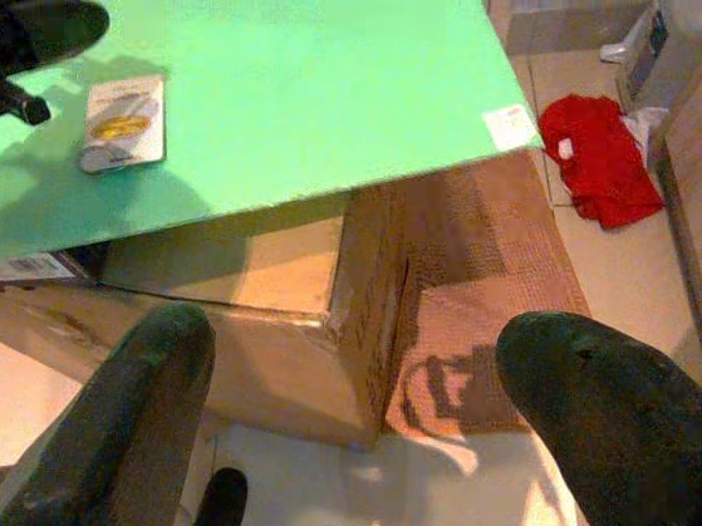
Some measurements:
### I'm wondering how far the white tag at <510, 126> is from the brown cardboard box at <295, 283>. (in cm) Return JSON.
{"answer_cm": 15.1}

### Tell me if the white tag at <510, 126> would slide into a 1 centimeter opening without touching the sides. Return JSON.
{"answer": false}

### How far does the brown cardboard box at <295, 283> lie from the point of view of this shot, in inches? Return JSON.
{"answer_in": 12.1}

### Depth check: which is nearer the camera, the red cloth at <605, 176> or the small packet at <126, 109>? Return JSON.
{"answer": "small packet"}

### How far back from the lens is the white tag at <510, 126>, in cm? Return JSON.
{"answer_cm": 27.7}

